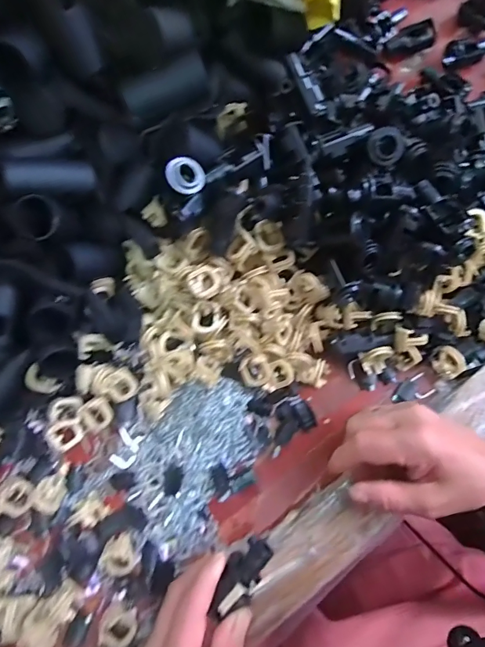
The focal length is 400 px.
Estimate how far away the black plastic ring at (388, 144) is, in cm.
30.6
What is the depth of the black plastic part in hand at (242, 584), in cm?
25.5
